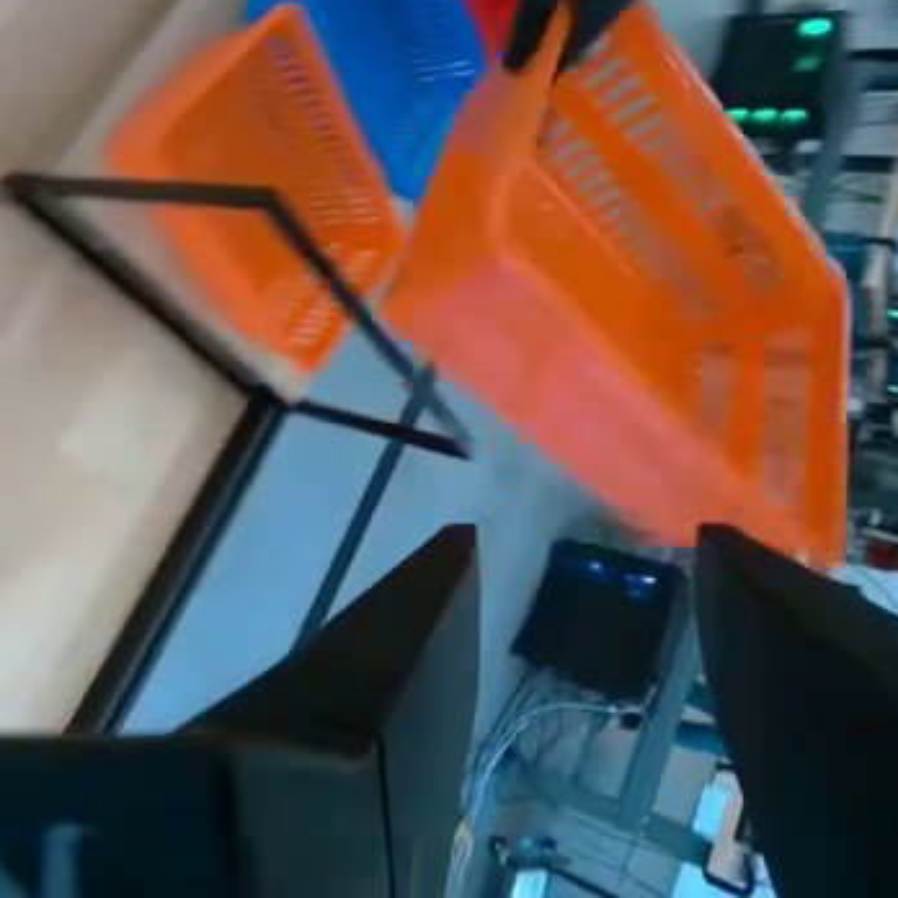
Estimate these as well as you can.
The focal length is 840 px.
Report the distance the basket at pixel (625, 279) lies ahead of the fingertips along the gripper's heading. Answer in m.
0.228 m
How far left/right must the TCP travel to sit in line with the basket at pixel (625, 279) in m?
0.042 m right
